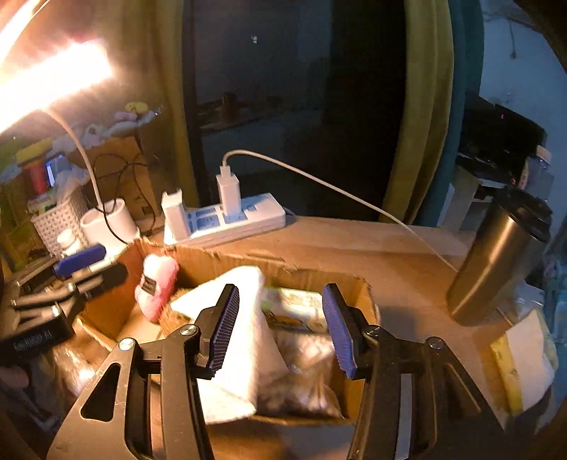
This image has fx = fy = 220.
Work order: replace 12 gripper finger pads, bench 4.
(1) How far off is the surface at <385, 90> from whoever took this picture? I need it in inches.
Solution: about 21.7in
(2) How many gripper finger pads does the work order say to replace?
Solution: The work order says to replace 12 gripper finger pads.
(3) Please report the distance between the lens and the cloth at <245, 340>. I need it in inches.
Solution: about 5.0in
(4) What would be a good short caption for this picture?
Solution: Robot gripper over a cluttered cardboard box
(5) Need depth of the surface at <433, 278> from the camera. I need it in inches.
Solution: about 9.8in
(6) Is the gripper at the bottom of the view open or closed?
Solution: The gripper is open, with a gap between its black fingers.
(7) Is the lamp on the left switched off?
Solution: No, the lamp on the left is glowing brightly.
